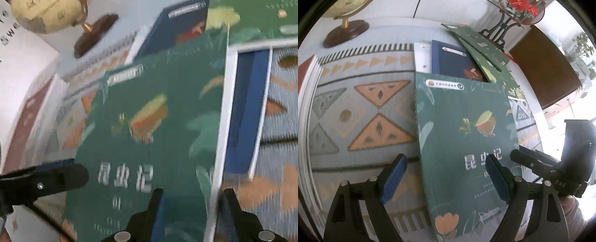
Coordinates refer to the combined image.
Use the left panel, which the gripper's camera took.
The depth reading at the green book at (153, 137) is 16 centimeters.
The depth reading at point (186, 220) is 11 centimeters.
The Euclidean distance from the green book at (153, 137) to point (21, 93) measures 160 centimeters.
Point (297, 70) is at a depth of 12 centimeters.
